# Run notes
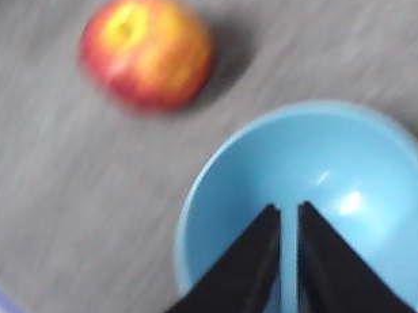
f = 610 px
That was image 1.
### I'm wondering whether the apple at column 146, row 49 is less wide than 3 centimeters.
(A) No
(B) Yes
A

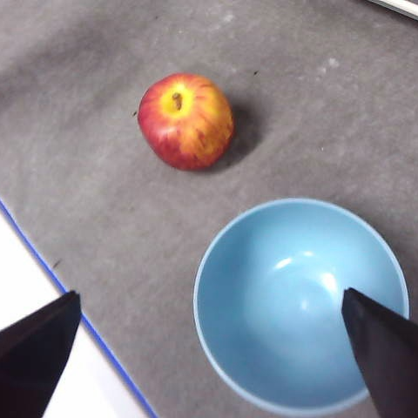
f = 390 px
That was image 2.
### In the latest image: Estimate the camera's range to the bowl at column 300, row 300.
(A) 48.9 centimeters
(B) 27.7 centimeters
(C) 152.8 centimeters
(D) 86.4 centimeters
B

